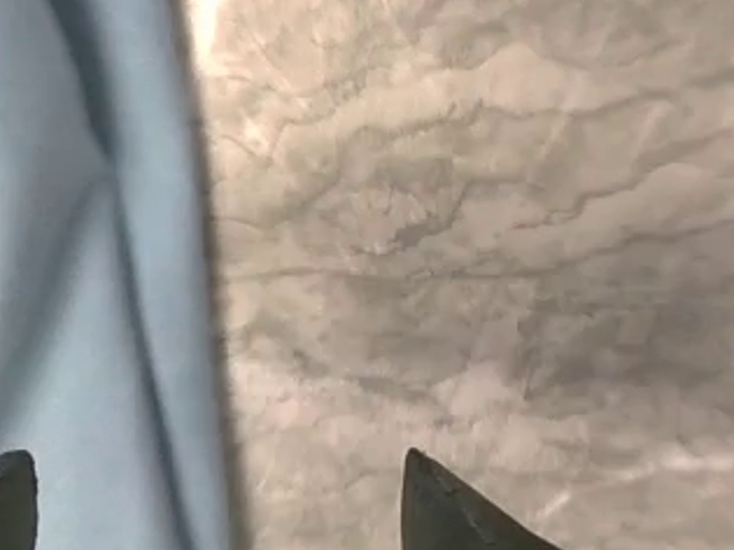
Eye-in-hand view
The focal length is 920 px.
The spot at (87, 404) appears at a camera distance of 189 mm.
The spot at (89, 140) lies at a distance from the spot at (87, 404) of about 56 mm.
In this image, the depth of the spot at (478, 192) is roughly 166 mm.
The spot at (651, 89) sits 158 mm from the camera.
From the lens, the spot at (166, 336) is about 182 mm away.
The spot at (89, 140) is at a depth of 172 mm.
